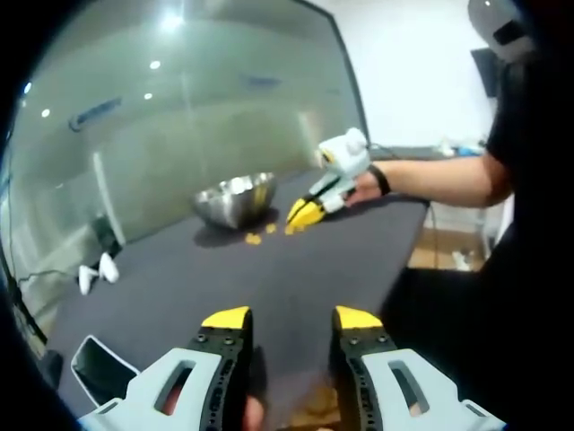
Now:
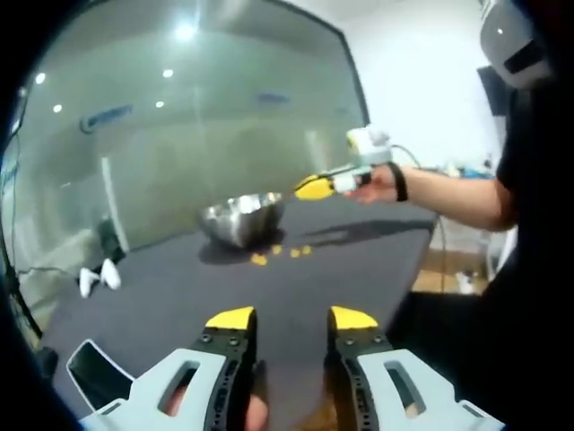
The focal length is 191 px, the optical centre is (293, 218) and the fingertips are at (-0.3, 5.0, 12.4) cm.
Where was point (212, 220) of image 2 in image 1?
[204, 203]
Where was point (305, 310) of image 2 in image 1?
[301, 289]
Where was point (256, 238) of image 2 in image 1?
[250, 218]
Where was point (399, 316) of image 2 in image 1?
[394, 294]
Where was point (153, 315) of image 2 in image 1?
[153, 306]
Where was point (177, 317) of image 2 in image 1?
[175, 305]
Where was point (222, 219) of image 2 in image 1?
[215, 201]
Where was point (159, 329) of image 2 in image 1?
[159, 320]
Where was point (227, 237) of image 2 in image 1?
[220, 219]
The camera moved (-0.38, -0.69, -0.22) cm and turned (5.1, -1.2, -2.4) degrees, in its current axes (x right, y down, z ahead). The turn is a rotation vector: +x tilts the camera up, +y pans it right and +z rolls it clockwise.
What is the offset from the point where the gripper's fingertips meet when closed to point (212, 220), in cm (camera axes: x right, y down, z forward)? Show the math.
Match in image 1: (204, 203)
Lens distortion: small
With the camera's turn undone = (204, 203) rotated by (-5.1, 1.2, 2.4) degrees = (209, 217)
Parallax in x = 209 - 212 = -3 px, too small to triangulate
Depth ~ 32.3 cm
Right of the camera ~ -14.8 cm
Down from the camera ~ 0.4 cm
From the fingertips = (right, down, depth) - fingertips = (-14.8, 0.4, 32.3) - (-0.3, 5.0, 12.4) = (-14.5, -4.6, 19.9) cm
Between the fingers? no
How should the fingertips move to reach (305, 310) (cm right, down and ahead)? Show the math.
Match in image 1: (301, 289)
Lens distortion: small
With the camera's turn undone = (301, 289) rotated by (-5.1, 1.2, 2.4) degrees = (302, 310)
Parallax in x = 302 - 305 = -3 px, too small to triangulate
Depth ~ 19.2 cm
Right of the camera ~ 1.3 cm
Down from the camera ~ 10.1 cm
From the fingertips = (right, down, depth) - fingertips = (1.3, 10.1, 19.2) - (-0.3, 5.0, 12.4) = (1.6, 5.1, 6.8) cm
Between the fingers? no
